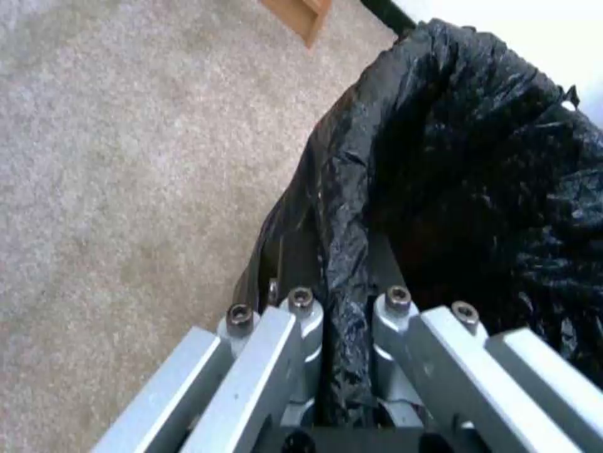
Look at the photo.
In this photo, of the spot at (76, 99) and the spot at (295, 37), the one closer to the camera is the spot at (76, 99).
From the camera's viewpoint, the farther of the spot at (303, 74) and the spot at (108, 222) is the spot at (303, 74).
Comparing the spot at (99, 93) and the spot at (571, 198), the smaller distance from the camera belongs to the spot at (571, 198).
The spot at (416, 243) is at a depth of 229 mm.
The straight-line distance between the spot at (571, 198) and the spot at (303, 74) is 484 mm.
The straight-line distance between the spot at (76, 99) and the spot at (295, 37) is 412 mm.
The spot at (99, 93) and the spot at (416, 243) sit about 391 mm from each other.
